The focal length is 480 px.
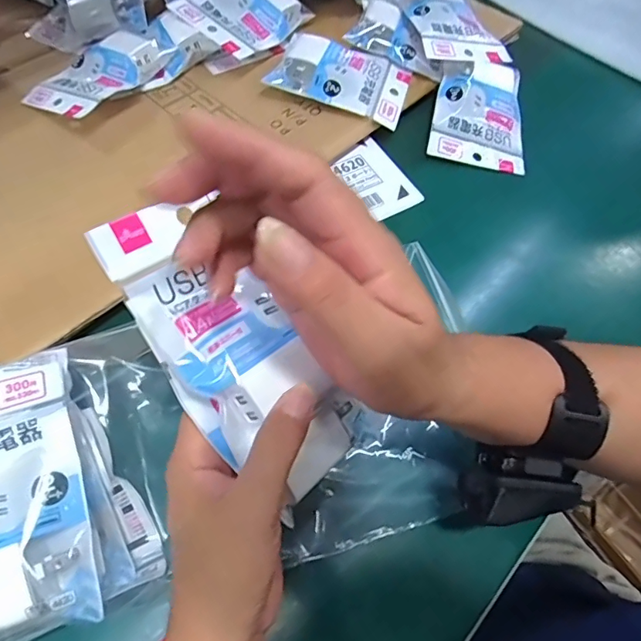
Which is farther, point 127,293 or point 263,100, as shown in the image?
point 263,100

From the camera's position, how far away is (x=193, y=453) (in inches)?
9.09

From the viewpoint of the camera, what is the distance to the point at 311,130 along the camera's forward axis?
46.6cm

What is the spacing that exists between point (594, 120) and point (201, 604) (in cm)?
66.5

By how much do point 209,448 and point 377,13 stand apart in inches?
19.20

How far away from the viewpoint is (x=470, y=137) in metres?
0.475

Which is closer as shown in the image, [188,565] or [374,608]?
[188,565]

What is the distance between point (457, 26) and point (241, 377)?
46.5 centimetres

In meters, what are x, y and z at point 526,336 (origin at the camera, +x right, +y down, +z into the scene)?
(0.112, 0.009, 0.263)

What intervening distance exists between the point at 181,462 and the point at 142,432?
110 mm

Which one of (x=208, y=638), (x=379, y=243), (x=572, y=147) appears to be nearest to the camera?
(x=379, y=243)

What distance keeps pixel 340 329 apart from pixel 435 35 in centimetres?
44.8

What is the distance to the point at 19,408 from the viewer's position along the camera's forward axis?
0.259 metres

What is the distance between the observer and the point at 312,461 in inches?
10.08

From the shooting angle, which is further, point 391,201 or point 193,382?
point 391,201

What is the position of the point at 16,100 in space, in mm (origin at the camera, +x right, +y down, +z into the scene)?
(-294, -214, 469)

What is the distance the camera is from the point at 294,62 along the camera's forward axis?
465 millimetres

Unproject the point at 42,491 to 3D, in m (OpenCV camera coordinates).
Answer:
(-0.142, 0.087, 0.246)

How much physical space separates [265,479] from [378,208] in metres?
0.300

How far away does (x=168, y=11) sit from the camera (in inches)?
19.29

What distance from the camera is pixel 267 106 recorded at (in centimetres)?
47.1

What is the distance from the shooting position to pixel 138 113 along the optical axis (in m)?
0.466

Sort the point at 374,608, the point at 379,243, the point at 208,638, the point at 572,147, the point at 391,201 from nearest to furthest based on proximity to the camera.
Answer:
1. the point at 379,243
2. the point at 208,638
3. the point at 374,608
4. the point at 391,201
5. the point at 572,147
